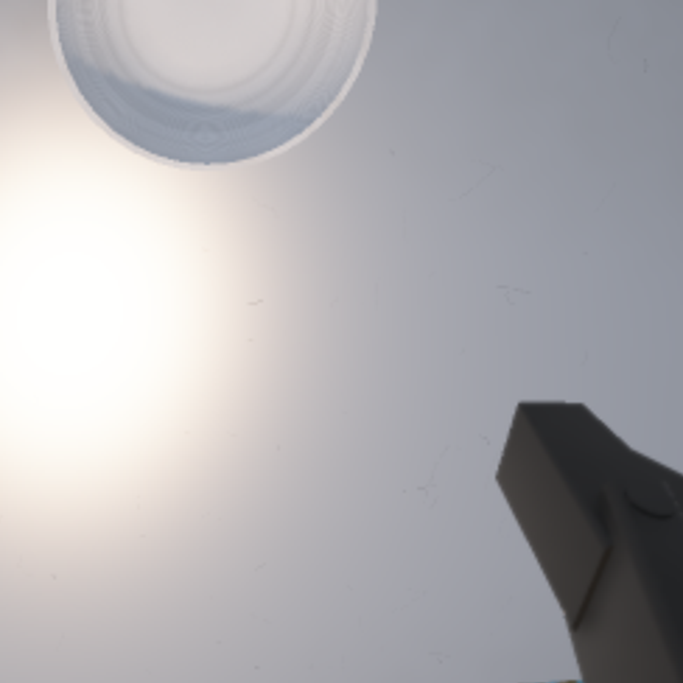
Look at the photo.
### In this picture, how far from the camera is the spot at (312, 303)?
37.6 cm or so.

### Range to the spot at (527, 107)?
34.4 cm or so.

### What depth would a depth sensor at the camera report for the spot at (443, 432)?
44.9 cm, roughly.

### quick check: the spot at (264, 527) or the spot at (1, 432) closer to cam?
The spot at (1, 432) is closer to the camera.

